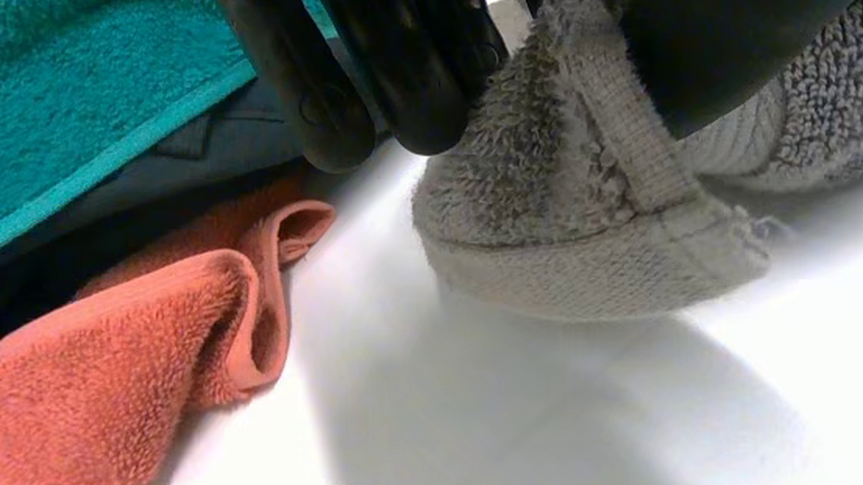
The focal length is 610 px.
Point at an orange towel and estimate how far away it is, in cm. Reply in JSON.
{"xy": [125, 373], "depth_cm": 17.1}
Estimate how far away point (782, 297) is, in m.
0.144
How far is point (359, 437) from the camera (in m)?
0.167
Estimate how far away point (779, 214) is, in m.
0.163
